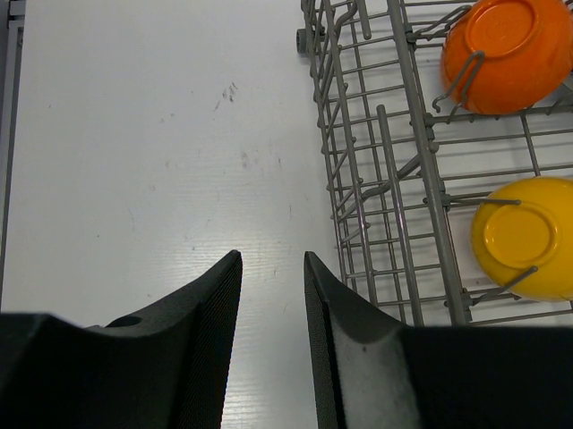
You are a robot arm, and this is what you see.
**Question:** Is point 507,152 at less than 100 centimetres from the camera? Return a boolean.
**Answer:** True

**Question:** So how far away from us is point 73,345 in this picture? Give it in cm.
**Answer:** 4.0 centimetres.

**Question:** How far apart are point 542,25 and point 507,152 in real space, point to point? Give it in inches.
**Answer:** 5.8 inches.

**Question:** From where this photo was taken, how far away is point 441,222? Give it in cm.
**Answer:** 14.0 centimetres.

